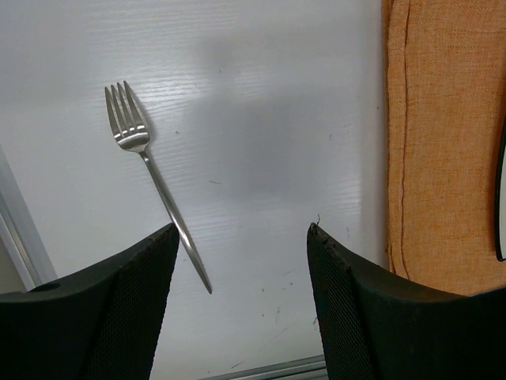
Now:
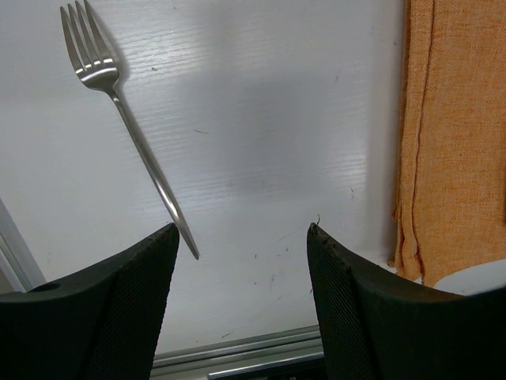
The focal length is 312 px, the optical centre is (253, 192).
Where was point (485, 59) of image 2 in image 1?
[454, 119]
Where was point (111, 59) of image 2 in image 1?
[143, 126]
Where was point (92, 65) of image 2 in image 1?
[127, 131]
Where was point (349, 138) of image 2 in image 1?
[342, 185]
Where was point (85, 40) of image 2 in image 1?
[123, 112]
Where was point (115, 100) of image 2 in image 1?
[146, 160]
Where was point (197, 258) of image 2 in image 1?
[210, 292]
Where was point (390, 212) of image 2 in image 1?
[383, 248]
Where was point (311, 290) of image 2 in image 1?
[314, 321]
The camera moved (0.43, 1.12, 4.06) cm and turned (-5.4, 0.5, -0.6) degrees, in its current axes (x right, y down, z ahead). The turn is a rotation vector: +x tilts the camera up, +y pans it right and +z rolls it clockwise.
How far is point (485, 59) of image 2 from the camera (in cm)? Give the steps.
Same point in image 1: (454, 119)
Lens distortion: small
Without the rotation = (454, 119) rotated by (5.4, -0.5, 0.6) degrees = (456, 90)
Disparity in y = 90 - 59 = 31 px
Pixels from centre = 90 - 192 = -102 px
Depth = (focal length * move down - pixels from centre * move ahead) / disparity = (312 * 1.12 - (-102) * 4.06) / 31 = (349.44 - (-414.12)) / 31 = 763.56 / 31 = 24.6 cm
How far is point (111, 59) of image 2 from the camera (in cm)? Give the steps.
Same point in image 1: (143, 126)
Lens distortion: small
Without the rotation = (143, 126) rotated by (5.4, -0.5, 0.6) degrees = (138, 93)
Disparity in y = 93 - 59 = 34 px
Pixels from centre = 93 - 192 = -99 px
Depth = (focal length * move down - pixels from centre * move ahead) / disparity = (312 * 1.12 - (-99) * 4.06) / 34 = (349.44 - (-401.94)) / 34 = 751.38 / 34 = 22.1 cm
